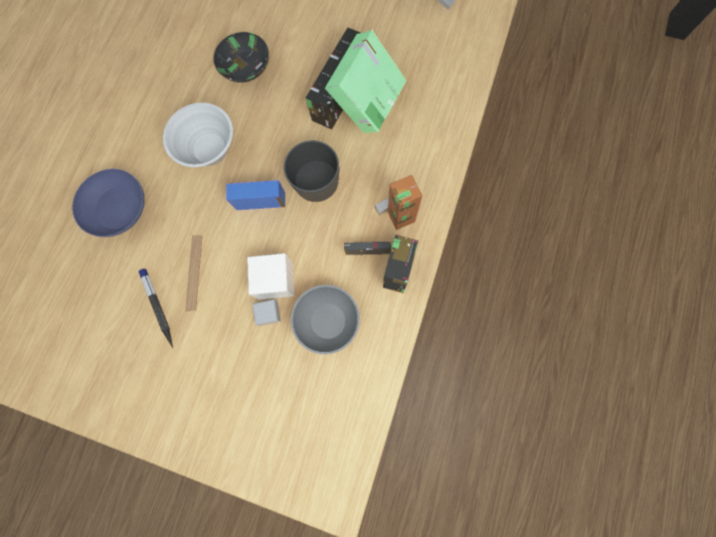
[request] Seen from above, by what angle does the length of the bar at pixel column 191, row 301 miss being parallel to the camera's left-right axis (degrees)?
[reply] 90 deg
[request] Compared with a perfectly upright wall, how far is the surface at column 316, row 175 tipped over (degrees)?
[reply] 90 deg
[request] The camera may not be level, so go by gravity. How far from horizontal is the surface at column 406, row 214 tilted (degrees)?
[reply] 90 deg
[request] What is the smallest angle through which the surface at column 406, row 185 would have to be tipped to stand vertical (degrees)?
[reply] 90 deg
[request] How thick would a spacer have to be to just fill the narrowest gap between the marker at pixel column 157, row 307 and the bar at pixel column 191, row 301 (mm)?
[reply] 29 mm
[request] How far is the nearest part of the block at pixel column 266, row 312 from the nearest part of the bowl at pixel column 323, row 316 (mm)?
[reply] 24 mm
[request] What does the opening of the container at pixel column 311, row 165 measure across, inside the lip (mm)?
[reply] 76 mm
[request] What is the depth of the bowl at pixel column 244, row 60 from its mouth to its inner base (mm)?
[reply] 25 mm
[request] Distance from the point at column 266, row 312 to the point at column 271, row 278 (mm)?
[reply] 54 mm
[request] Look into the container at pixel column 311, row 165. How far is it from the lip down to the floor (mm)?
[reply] 50 mm
